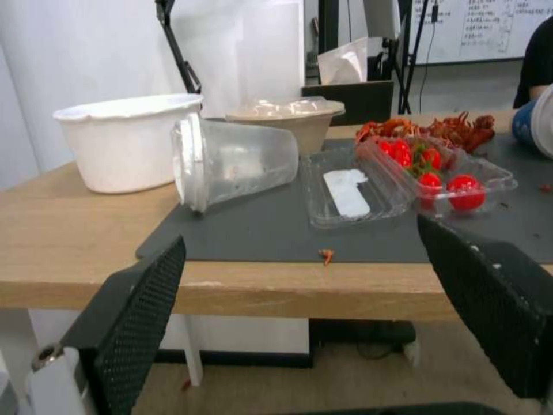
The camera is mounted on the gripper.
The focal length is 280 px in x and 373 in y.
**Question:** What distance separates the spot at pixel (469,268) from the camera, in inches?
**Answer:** 3.4 in

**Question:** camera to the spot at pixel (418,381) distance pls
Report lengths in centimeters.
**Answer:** 109.2 cm

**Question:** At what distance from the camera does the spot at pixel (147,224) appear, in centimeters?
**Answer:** 33.7 cm

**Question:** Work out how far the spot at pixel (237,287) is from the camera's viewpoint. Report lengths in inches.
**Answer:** 9.2 in

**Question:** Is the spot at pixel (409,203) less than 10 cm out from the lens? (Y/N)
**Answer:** N

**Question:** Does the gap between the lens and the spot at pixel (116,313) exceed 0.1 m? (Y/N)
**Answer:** N

